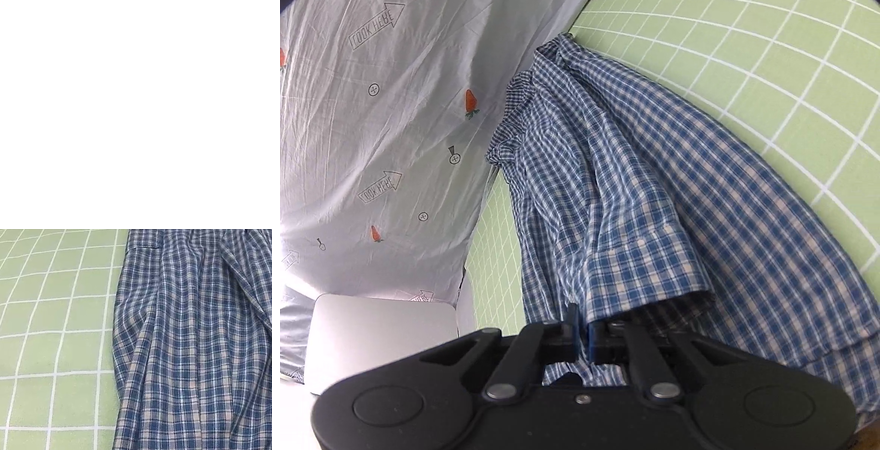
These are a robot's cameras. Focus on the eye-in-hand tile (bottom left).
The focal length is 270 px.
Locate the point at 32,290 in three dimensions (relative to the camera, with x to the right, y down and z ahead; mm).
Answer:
(-118, -60, 288)

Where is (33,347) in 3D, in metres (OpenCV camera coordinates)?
(-0.097, 0.004, 0.240)

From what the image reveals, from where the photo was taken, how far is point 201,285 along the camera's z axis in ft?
0.855

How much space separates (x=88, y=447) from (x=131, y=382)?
5.8 centimetres

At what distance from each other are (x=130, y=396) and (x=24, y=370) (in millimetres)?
110

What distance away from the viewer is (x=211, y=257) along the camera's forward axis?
28.0cm

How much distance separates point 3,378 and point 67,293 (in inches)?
4.37

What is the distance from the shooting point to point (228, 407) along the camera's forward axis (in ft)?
0.551

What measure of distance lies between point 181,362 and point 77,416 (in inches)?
3.54

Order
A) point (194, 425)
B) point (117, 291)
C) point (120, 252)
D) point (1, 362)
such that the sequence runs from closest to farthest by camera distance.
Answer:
point (194, 425), point (1, 362), point (117, 291), point (120, 252)

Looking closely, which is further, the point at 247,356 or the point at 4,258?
the point at 4,258

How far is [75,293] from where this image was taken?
0.280 metres

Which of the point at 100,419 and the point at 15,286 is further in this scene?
the point at 15,286

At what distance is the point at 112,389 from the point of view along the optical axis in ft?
0.693

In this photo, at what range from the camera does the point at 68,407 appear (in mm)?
203

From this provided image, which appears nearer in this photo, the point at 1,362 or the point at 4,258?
the point at 1,362

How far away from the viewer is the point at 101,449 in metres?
0.181

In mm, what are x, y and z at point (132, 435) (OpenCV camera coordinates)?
(-3, 60, 162)

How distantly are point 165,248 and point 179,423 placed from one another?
0.640ft

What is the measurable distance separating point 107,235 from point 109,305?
0.453 feet

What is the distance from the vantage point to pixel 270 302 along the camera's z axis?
21.5 centimetres

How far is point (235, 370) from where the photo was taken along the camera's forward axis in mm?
194

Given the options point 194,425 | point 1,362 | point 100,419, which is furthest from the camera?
point 1,362
